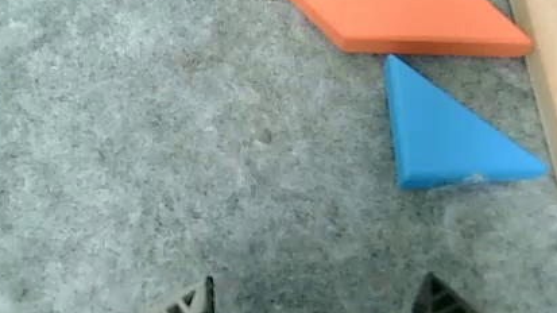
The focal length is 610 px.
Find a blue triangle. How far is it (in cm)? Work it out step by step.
Position in the image: (437, 142)
Edge pixels: (412, 188), (469, 109)
Size in pixels = sqrt((469 - 412)**2 + (188 - 109)**2) = 97 px
Real size ~ 2.4 cm
Depth = focal length * real size / size in pixels = 610 * 2.4 / 97 = 15.1 cm
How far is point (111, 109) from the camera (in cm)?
16.0
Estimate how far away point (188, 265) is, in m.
0.151
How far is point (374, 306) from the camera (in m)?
0.147
